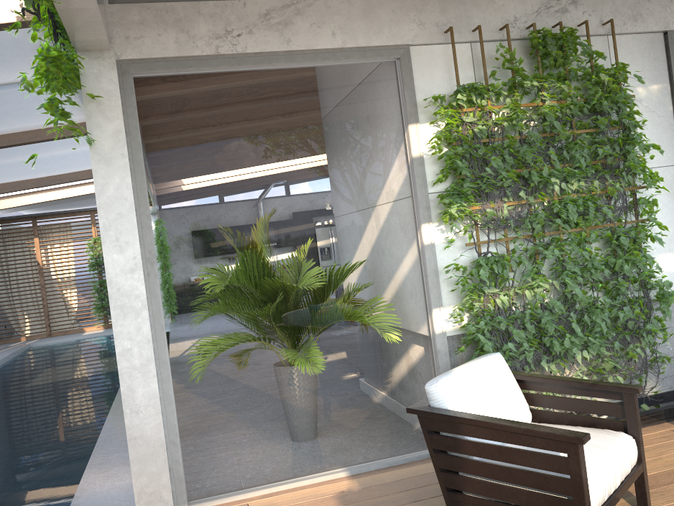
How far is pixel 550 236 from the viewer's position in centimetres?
422

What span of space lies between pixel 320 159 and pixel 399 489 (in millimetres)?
2017

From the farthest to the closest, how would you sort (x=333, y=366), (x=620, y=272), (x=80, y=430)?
(x=80, y=430), (x=620, y=272), (x=333, y=366)

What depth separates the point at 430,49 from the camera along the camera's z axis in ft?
13.7

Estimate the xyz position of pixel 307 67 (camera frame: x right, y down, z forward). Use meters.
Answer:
(-0.19, -1.17, 3.98)

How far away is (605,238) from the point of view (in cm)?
440

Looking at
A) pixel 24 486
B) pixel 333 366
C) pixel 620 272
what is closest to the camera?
pixel 333 366

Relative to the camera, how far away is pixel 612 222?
14.2 ft

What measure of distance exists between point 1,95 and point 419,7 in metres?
5.15

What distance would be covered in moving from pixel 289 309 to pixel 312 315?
0.49ft

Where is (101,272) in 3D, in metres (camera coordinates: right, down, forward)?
(-6.01, 0.50, 16.19)

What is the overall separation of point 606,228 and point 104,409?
558 cm

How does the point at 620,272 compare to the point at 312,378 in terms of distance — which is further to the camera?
the point at 620,272

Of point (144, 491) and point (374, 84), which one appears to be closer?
point (144, 491)

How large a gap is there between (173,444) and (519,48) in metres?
3.39

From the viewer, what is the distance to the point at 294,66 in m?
3.96

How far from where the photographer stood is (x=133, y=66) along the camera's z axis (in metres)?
3.68

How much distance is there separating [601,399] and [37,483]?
4.22m

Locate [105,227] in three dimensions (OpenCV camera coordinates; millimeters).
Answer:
(-1319, -146, 3614)

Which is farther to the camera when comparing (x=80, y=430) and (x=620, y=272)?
(x=80, y=430)

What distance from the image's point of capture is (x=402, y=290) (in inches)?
162

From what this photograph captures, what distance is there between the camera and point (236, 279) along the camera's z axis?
12.6 feet

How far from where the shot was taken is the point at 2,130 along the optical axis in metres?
8.27
